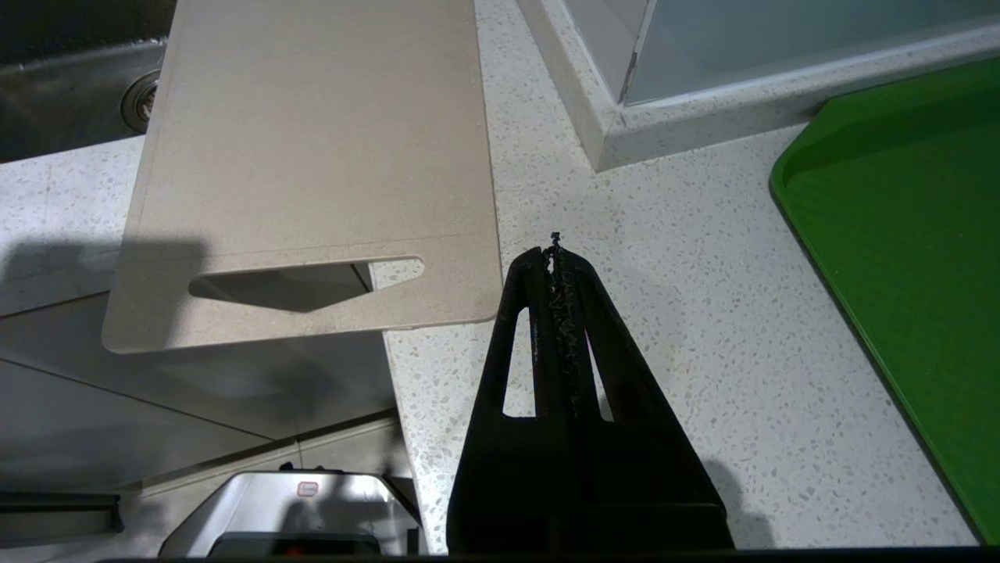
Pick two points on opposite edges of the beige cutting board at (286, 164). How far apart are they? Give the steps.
Actual span: about 24.0 cm
Edges: (137, 178), (487, 146)
Span in pixels = sqrt((487 - 137)^2 + (178 - 146)^2) = 351 px
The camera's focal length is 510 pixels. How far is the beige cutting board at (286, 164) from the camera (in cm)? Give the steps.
Distance = focal length * actual span / span in pixels = 510 * 24.0 / 351 = 34.9 cm
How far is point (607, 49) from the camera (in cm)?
32.5
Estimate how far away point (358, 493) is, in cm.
85.6
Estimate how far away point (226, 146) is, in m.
0.354
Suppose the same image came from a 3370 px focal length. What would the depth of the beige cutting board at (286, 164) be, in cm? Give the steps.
Distance = focal length * actual span / span in pixels = 3370 * 24.0 / 351 = 230.4 cm
